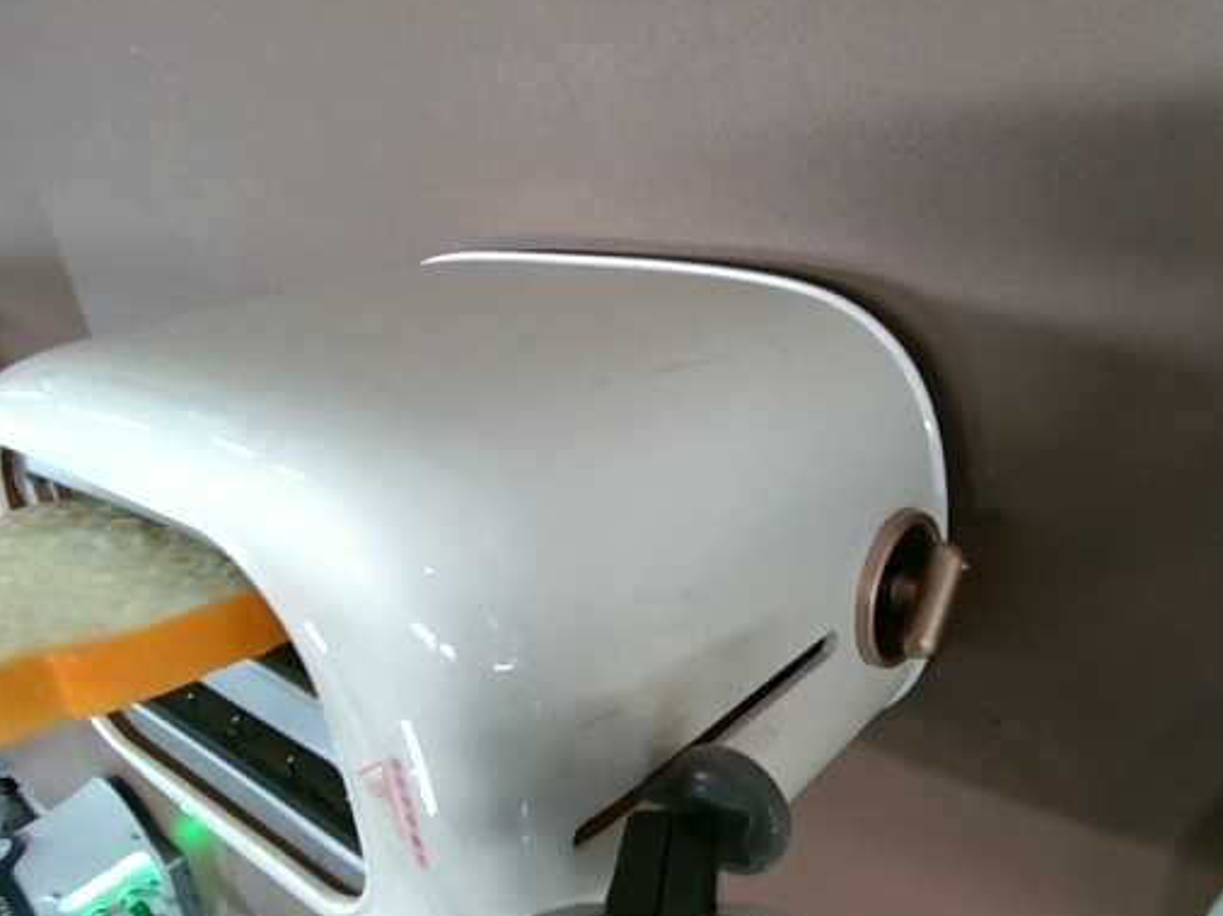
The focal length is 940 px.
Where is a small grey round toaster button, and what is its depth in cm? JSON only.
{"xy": [735, 808], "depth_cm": 15.0}
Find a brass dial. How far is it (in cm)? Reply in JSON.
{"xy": [905, 590], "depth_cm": 22.5}
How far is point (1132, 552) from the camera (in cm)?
23.5
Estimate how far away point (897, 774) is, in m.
0.31
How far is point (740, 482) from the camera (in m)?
0.18
